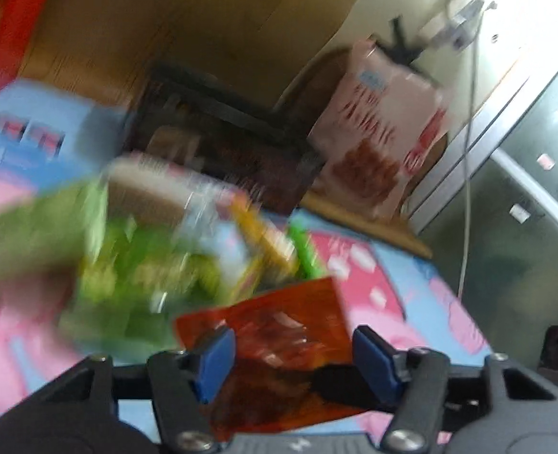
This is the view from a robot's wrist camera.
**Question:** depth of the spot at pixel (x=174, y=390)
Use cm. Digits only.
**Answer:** 7.6

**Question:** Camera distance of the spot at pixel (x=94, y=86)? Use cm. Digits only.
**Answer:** 38.2

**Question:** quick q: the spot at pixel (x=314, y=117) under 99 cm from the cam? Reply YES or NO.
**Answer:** YES

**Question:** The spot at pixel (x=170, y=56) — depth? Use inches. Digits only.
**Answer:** 16.0

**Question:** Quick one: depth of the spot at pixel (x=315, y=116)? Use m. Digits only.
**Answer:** 0.523

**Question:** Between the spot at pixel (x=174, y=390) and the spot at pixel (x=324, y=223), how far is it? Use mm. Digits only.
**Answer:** 395

